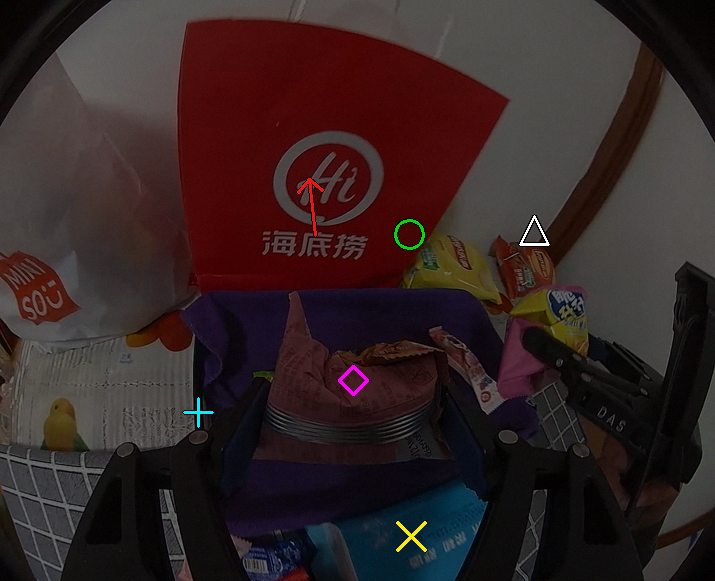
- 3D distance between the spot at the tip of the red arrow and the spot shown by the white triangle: 54.6 cm
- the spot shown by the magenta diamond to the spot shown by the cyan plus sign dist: 14.8 cm
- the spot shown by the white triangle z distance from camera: 49.8 cm
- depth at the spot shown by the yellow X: 13.6 cm
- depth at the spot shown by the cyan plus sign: 17.5 cm
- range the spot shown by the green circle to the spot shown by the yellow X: 25.2 cm
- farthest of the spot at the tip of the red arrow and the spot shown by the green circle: the spot shown by the green circle
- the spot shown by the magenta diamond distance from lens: 10.2 cm
